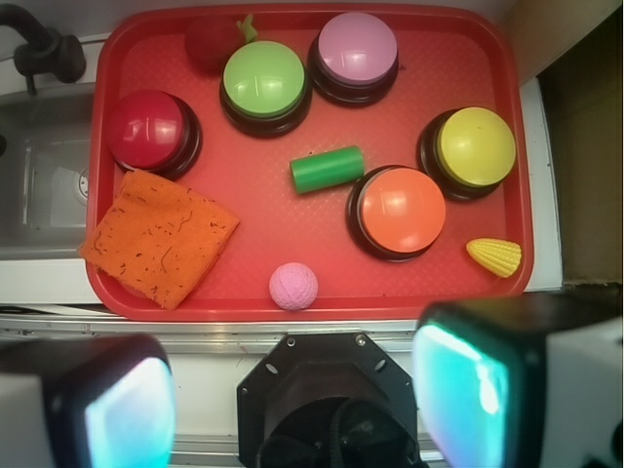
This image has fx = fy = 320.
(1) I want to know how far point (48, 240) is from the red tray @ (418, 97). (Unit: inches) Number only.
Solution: 14.9
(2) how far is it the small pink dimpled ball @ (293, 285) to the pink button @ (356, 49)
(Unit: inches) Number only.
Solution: 8.2
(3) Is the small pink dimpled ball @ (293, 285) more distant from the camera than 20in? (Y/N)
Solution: N
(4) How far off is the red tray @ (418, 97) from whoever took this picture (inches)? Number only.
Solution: 11.8
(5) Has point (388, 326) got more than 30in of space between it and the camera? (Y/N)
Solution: N
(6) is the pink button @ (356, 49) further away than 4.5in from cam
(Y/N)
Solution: Y
